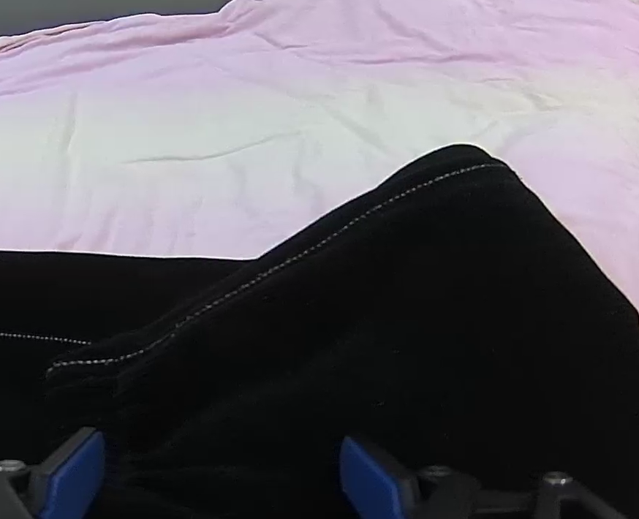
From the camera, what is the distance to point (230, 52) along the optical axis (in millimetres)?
622

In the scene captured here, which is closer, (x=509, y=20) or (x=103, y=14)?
(x=509, y=20)

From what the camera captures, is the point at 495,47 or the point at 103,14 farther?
the point at 103,14

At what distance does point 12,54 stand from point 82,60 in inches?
7.11

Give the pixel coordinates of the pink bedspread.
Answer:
[232,129]

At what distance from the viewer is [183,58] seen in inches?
24.42

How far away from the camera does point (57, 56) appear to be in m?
0.674

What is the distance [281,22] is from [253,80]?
0.696 feet

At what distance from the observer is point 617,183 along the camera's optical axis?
356 millimetres

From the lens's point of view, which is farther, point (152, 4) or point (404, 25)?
point (152, 4)

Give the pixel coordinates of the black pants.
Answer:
(158,378)

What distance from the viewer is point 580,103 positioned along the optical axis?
47.9 cm

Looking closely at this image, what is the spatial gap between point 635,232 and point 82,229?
0.371 metres

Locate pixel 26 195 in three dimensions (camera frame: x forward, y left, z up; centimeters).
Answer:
(38.0, 22.6, 5.5)

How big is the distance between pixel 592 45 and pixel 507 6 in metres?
0.139

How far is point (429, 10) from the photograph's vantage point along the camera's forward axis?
0.667m

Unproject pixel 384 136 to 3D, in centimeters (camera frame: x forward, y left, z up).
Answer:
(43.5, -5.4, 10.0)

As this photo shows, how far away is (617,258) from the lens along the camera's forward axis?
0.286 meters

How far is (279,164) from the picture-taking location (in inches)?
16.14
